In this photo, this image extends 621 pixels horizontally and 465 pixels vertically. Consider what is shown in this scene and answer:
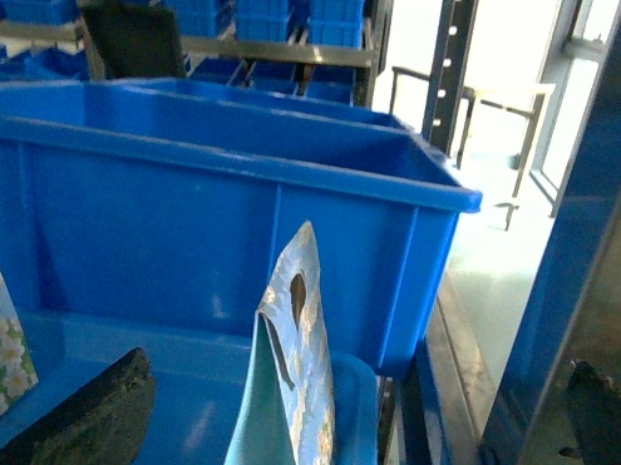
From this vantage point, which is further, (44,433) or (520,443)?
(520,443)

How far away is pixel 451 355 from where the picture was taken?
417 mm

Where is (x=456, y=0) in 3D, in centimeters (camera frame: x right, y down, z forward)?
(21.7, -34.5, 75.7)

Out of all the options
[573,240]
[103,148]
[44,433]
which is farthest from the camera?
[103,148]

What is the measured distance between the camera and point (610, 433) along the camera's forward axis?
85 mm

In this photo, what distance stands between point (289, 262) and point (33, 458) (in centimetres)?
17.3

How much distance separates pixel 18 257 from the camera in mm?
399

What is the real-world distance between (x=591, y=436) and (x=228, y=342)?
1.089 ft

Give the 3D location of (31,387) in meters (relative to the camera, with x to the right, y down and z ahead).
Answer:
(-0.202, 0.113, 0.363)

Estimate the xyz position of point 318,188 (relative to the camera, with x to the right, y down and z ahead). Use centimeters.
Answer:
(0.6, -3.2, 36.4)

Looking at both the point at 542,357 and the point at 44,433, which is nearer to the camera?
the point at 44,433

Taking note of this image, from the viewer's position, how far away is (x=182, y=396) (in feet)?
1.22

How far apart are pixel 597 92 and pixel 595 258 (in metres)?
0.07

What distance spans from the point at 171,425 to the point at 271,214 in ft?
0.54

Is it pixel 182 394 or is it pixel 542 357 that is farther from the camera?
pixel 182 394

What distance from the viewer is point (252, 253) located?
0.39m

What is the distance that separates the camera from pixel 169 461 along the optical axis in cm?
31.6

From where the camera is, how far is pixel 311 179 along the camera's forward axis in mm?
357

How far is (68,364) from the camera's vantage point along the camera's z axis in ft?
1.29

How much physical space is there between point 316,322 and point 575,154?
0.508 feet

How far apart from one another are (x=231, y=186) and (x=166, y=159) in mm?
49

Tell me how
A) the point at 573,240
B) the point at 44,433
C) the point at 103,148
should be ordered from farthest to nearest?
the point at 103,148 > the point at 573,240 > the point at 44,433

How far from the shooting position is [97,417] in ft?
0.25
